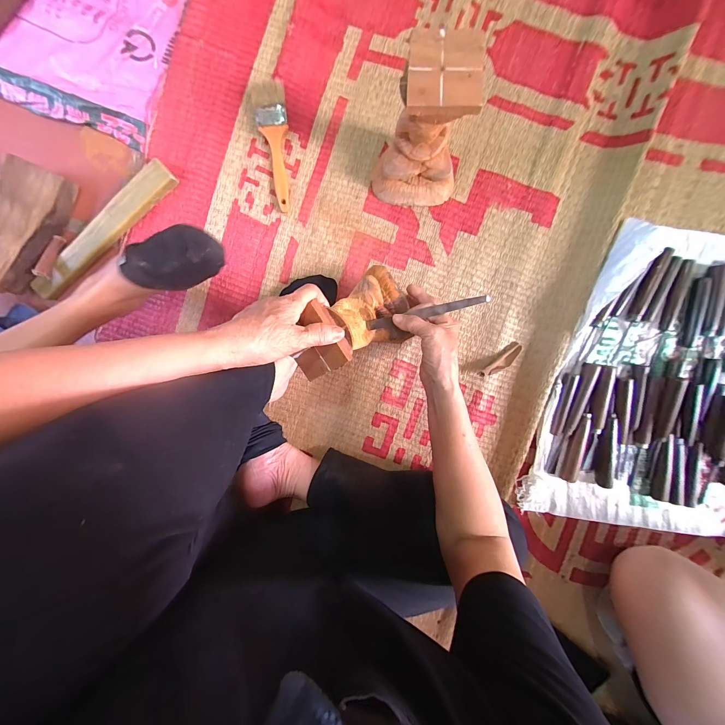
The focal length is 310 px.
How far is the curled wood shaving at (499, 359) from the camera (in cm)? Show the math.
Opposite edges: (479, 376), (521, 346)
Physical size parallel to the image plane: about 8.4 cm
Size in the image = sqrt((521 - 479)^2 + (376 - 346)^2) = 52 px
Distance from the camera = focal length * physical size / size in the image = 310 * 8.4 / 52 = 50.1 cm
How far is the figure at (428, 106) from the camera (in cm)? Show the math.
Opposite edges: (459, 29), (410, 207)
Physical size parallel to the image plane: about 23.8 cm
Size in the image = sqrt((459 - 410)^2 + (207 - 29)^2) = 185 px
Distance from the camera = focal length * physical size / size in the image = 310 * 23.8 / 185 = 39.9 cm
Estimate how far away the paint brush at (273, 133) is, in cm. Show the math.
Opposite edges: (266, 80), (281, 212)
Physical size parallel to the image plane: about 20.3 cm
Size in the image = sqrt((281 - 266)^2 + (212 - 80)^2) = 133 px
Distance from the camera = focal length * physical size / size in the image = 310 * 20.3 / 133 = 47.3 cm
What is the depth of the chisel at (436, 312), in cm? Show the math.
Opposite edges: (366, 326), (490, 297)
Physical size parallel to the image plane: about 17.5 cm
Size in the image = sqrt((490 - 366)^2 + (326 - 297)^2) = 127 px
Distance from the camera = focal length * physical size / size in the image = 310 * 17.5 / 127 = 42.7 cm
